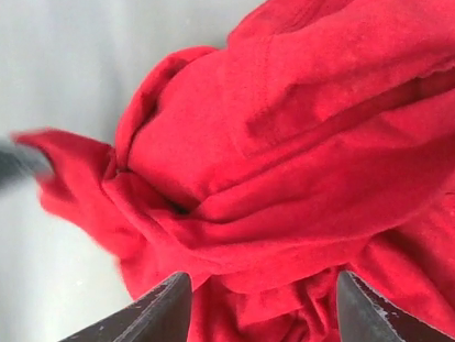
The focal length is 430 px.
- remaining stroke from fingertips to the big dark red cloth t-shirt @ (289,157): 10.5 cm
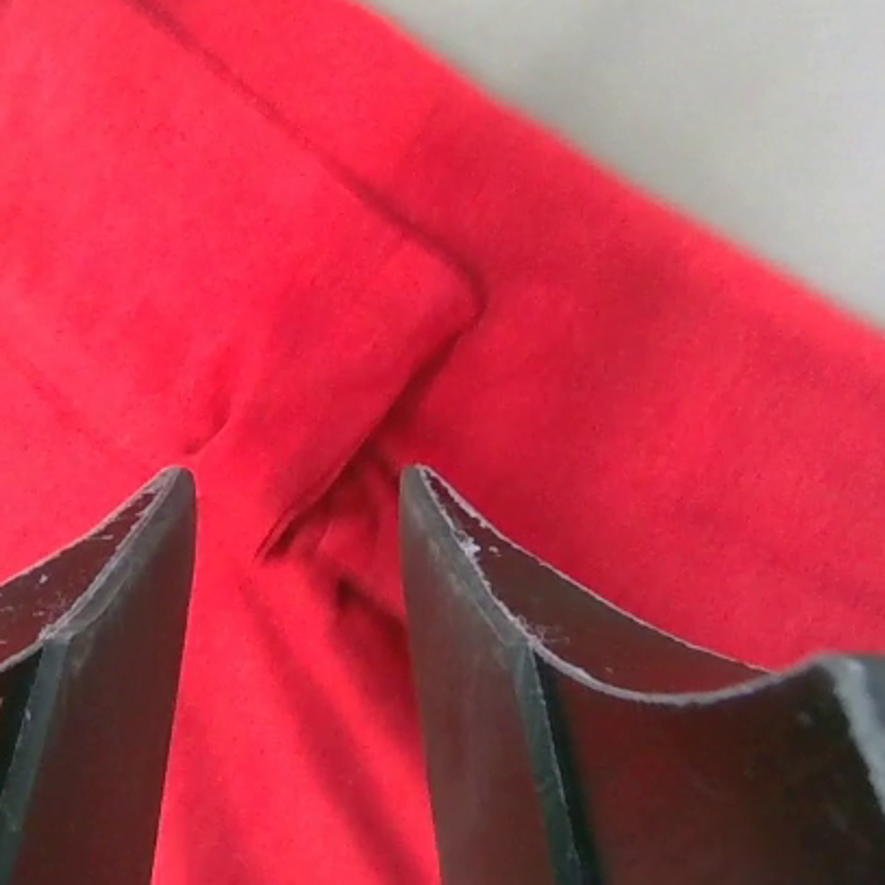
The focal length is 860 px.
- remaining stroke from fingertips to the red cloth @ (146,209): 10.1 cm
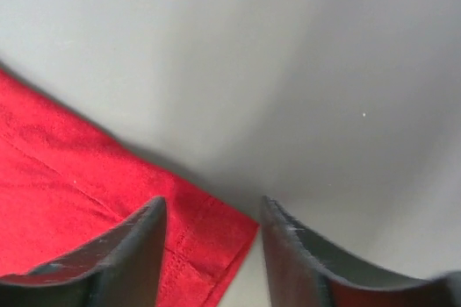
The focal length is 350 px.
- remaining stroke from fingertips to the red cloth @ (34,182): 2.8 cm
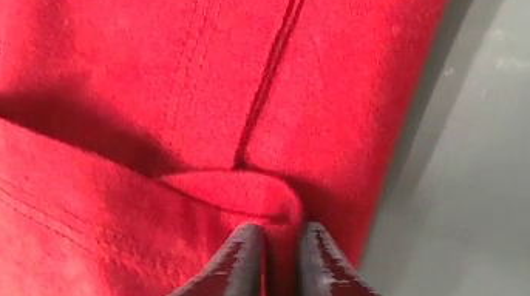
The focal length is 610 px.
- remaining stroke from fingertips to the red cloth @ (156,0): 5.0 cm
